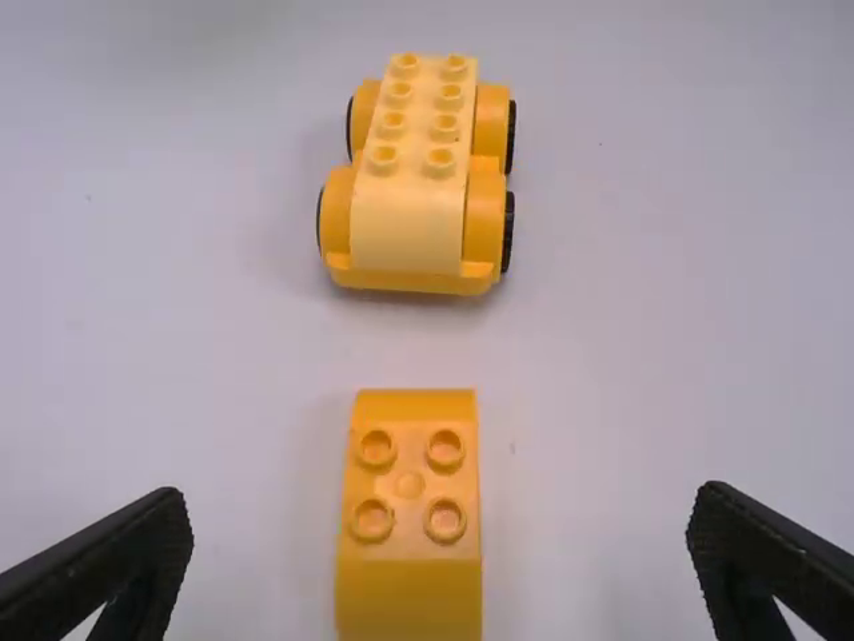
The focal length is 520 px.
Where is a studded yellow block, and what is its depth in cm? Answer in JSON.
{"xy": [407, 581], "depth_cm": 10.7}
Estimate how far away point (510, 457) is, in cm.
14.6
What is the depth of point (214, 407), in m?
0.15
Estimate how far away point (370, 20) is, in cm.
26.7
